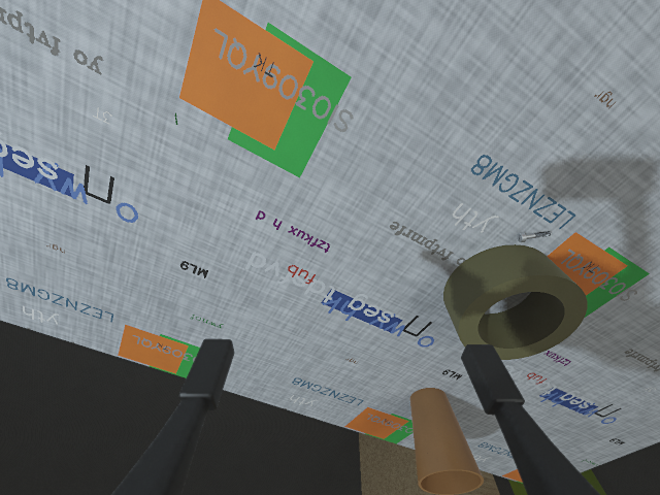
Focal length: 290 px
Prompt: Depth ordering question: the cup at (441, 447) in front of the bolt at (532, 235) relative to the camera?
Response: No.

Prompt: Depth ordering question: the point at (44, 177) in front of the point at (85, 418) relative to the camera?
Response: Yes.

Prompt: Depth ordering question: the point at (102, 22) in front of the point at (631, 179) relative to the camera?
Response: Yes.

Prompt: Depth ordering question: the point at (213, 157) in front of the point at (464, 258) relative to the camera?
Response: Yes.

Prompt: Measure the straight-line distance from the cup at (441, 447) to the point at (102, 22). Answer in cm. Roughly is fine. Spell it out.
Response: Fifty-one centimetres.

Prompt: Depth reading at the point at (474, 96)? Answer in cm. Roughly is fine. Spell it out.
Response: Twenty-one centimetres.

Prompt: What's the spatial distance between the point at (464, 258) and the bolt at (532, 235)? Answer in cm. Roughly is fine. Spell it out.
Response: Six centimetres.

